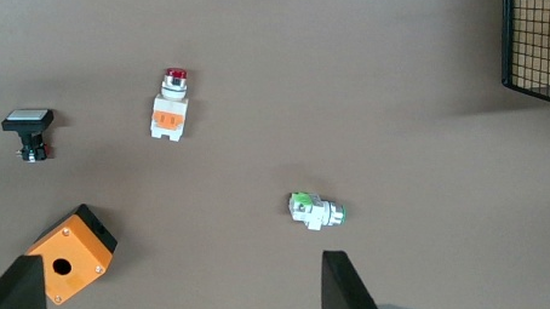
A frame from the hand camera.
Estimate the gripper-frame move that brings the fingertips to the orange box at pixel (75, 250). 15.0 centimeters left, 15.7 centimeters down and 35.7 centimeters forward.
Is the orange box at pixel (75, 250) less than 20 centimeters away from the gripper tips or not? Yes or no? No.
